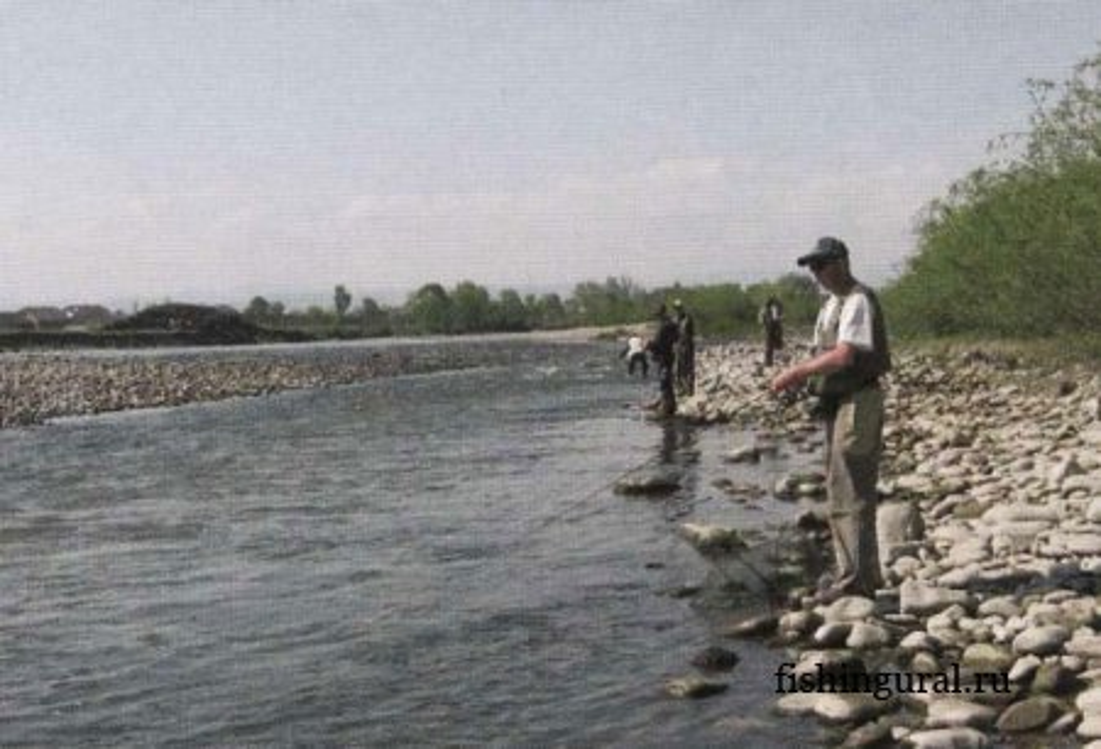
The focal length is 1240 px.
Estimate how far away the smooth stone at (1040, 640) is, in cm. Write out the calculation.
Opposite edges: (1013, 639), (1067, 639)
Physical span ~ 30.6 cm
Span in pixels = 1067 - 1013 = 54 px
Depth = focal length * physical span / span in pixels = 1240 * 30.6 / 54 = 702.7 cm
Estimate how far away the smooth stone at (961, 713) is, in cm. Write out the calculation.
Opposite edges: (926, 712), (996, 712)
Physical span ~ 35.0 cm
Span in pixels = 996 - 926 = 70 px
Depth = focal length * physical span / span in pixels = 1240 * 35.0 / 70 = 620.0 cm
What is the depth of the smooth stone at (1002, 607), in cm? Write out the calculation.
Opposite edges: (977, 613), (1022, 609)
Physical span ~ 28.5 cm
Span in pixels = sqrt((1022 - 977)**2 + (613 - 609)**2) = 45 px
Depth = focal length * physical span / span in pixels = 1240 * 28.5 / 45 = 785.3 cm
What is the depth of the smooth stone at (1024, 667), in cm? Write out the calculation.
Opposite edges: (1034, 655), (1013, 681)
Physical span ~ 18.2 cm
Span in pixels = sqrt((1034 - 1013)**2 + (681 - 655)**2) = 33 px
Depth = focal length * physical span / span in pixels = 1240 * 18.2 / 33 = 683.9 cm
